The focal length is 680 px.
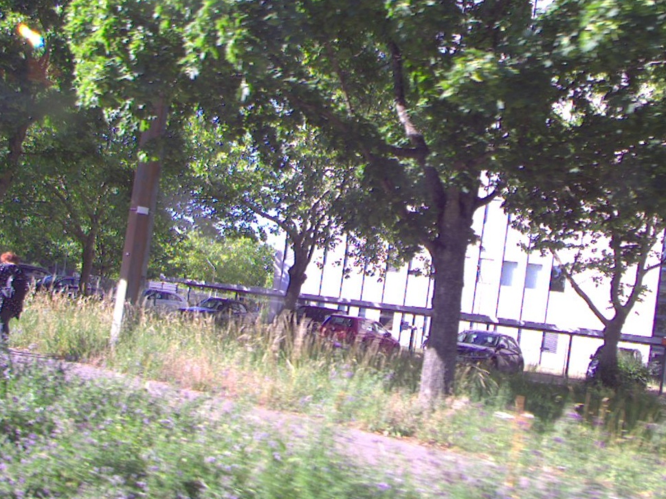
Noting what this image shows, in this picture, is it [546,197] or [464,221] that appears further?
[546,197]

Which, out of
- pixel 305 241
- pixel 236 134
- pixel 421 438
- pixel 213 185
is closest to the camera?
pixel 421 438

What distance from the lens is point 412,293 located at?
53.0 meters

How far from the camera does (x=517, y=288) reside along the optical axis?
5021 cm

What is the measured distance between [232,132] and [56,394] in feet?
15.2

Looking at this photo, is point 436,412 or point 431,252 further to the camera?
point 431,252

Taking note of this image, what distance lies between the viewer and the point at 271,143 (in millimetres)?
9532

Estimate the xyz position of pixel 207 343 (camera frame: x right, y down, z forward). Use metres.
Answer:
(-2.20, 1.59, 11.86)

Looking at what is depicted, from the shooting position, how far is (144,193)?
1261 centimetres

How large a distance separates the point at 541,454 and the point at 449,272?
2.97 meters

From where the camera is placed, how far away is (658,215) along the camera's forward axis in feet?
28.6

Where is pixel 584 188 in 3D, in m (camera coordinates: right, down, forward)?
(4.02, -0.92, 10.85)

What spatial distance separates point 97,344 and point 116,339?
36 cm

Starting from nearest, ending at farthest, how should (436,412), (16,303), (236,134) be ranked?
(436,412)
(236,134)
(16,303)

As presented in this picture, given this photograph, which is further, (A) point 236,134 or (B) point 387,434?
(A) point 236,134

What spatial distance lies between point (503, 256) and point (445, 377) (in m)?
43.4

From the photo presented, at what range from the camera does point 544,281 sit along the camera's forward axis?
4961 cm

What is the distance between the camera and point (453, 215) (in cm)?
939

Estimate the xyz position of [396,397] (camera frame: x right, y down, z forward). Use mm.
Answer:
(928, 2092, 9765)

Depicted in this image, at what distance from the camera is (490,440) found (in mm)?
7589

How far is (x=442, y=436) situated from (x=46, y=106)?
13.1m

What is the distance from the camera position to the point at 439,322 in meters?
9.27

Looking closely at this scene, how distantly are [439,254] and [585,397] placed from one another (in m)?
10.0
